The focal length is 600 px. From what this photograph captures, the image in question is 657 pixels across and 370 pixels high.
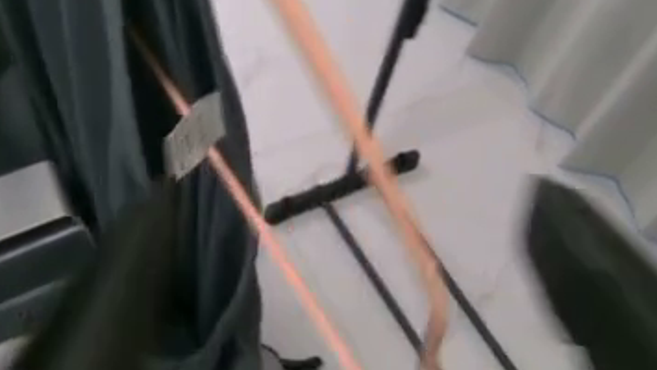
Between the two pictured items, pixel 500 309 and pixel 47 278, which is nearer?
pixel 47 278

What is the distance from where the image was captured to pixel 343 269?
1246mm

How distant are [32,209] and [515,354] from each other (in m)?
1.055

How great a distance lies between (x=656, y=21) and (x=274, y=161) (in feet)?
2.843

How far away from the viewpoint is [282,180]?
4.403 ft

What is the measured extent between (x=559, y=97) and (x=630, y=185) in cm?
27.8

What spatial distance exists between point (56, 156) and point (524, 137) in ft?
4.393

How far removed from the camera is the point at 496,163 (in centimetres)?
149.8

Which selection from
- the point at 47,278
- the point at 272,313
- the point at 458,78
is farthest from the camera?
the point at 458,78

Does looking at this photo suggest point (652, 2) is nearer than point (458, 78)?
Yes

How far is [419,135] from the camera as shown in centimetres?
150.3

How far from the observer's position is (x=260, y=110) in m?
1.441

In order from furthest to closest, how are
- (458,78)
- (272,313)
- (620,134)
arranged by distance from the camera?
1. (458,78)
2. (620,134)
3. (272,313)

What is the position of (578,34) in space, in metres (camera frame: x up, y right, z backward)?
(0.350, 0.579, -1.426)

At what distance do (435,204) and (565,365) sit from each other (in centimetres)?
43.5

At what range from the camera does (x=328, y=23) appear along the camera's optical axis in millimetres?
1648

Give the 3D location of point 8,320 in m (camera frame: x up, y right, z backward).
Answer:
(-0.090, -0.212, -0.382)

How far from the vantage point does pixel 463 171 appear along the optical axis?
146.6cm

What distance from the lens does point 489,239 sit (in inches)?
53.75

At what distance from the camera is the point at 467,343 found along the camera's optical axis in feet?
3.962

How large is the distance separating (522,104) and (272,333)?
3.092ft

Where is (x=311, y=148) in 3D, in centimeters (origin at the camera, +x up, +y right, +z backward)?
(8.5, -4.1, -140.9)
